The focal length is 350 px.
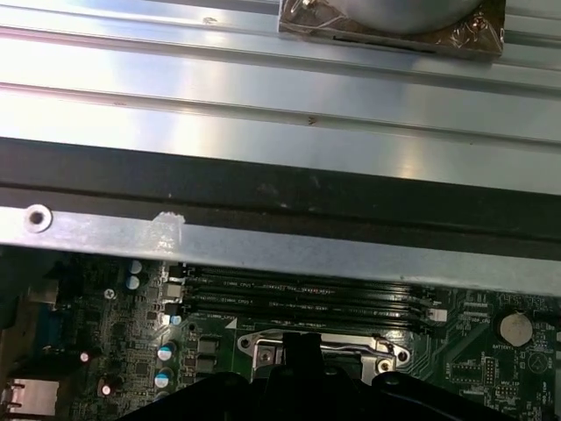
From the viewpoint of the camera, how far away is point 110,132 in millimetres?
238

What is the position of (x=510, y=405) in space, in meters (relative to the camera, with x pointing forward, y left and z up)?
(0.207, -0.140, -0.115)

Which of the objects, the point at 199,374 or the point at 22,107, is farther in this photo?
the point at 22,107

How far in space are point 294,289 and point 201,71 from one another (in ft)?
0.532

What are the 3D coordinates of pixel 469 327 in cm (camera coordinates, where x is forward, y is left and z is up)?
(21.0, -11.6, -6.9)

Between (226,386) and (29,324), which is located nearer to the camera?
(226,386)

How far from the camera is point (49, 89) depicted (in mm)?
237

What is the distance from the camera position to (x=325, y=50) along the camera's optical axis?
0.808 feet

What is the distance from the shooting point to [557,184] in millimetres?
246

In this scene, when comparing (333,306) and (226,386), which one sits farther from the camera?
(333,306)

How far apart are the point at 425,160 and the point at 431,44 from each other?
0.267 feet

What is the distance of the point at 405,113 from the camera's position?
0.808 feet

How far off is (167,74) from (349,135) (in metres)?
0.134

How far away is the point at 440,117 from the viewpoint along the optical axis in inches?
9.70

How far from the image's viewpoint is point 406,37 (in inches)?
9.49

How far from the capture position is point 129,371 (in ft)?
0.657

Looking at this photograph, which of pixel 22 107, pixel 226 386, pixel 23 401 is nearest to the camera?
pixel 226 386

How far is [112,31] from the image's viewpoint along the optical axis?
9.50 inches

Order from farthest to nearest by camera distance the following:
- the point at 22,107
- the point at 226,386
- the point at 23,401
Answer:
the point at 22,107
the point at 23,401
the point at 226,386

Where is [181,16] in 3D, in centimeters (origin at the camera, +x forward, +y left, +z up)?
(24.4, 6.9, 14.1)

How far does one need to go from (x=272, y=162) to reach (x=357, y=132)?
64mm

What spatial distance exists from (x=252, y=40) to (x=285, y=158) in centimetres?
8.7

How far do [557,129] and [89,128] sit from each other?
12.99 inches
